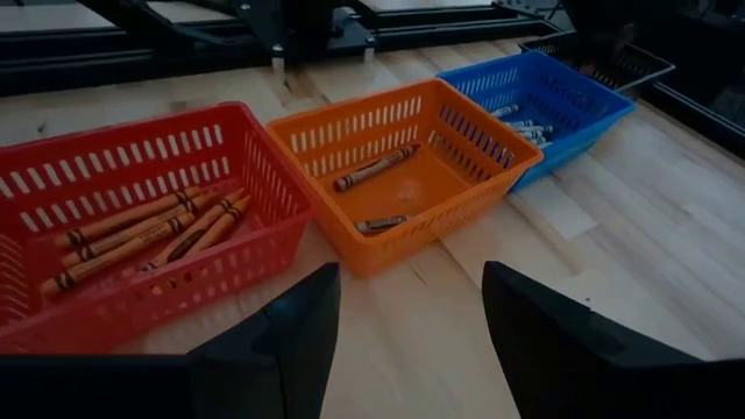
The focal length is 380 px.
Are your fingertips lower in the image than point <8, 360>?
No
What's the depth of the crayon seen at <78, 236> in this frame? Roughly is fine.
217 millimetres
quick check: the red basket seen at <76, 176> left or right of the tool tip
Left
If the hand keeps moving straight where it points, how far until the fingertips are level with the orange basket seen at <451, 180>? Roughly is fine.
205 millimetres
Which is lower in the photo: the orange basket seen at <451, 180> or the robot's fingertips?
The robot's fingertips
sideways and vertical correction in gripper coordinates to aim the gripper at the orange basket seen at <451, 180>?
Right by 50 millimetres and down by 31 millimetres
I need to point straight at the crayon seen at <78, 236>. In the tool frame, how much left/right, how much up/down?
Left by 184 millimetres and down by 35 millimetres
